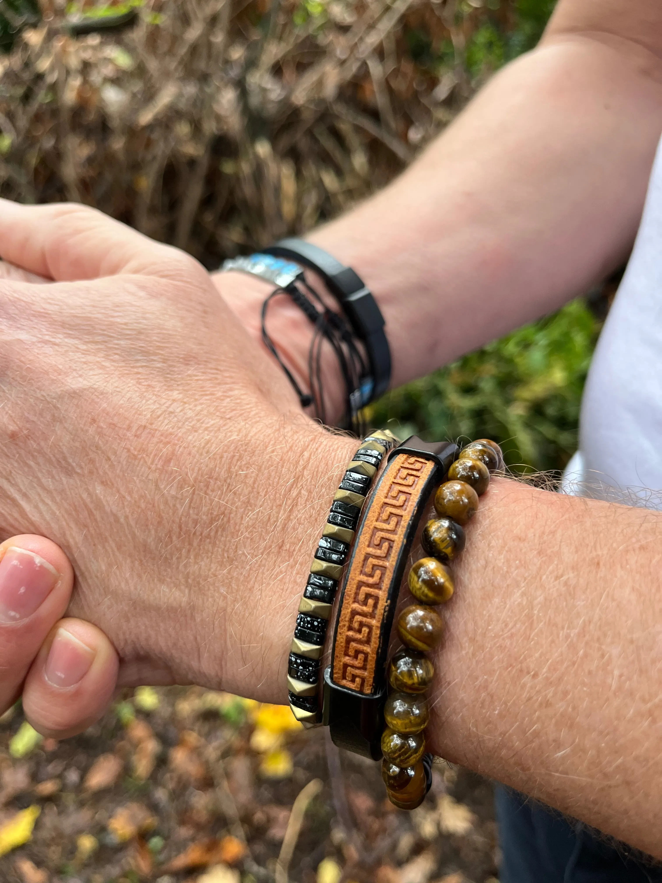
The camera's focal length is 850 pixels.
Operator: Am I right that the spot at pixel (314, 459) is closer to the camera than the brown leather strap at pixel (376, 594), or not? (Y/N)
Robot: N
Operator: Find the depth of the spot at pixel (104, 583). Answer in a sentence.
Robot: In camera coordinates, the spot at pixel (104, 583) has a depth of 21 cm.
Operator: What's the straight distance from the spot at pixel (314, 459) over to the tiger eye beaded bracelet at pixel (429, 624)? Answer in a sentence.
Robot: In the real scene, the spot at pixel (314, 459) and the tiger eye beaded bracelet at pixel (429, 624) are separated by 5 cm, point to point.
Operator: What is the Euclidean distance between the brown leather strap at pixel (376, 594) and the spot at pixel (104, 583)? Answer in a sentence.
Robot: From the brown leather strap at pixel (376, 594) to the spot at pixel (104, 583) it is 7 cm.
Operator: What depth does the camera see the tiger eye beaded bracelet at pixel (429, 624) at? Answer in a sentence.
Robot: The tiger eye beaded bracelet at pixel (429, 624) appears at a camera distance of 17 cm.
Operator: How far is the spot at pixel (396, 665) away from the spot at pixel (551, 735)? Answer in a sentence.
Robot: The real-world distance between the spot at pixel (396, 665) and the spot at pixel (551, 735) is approximately 3 cm.
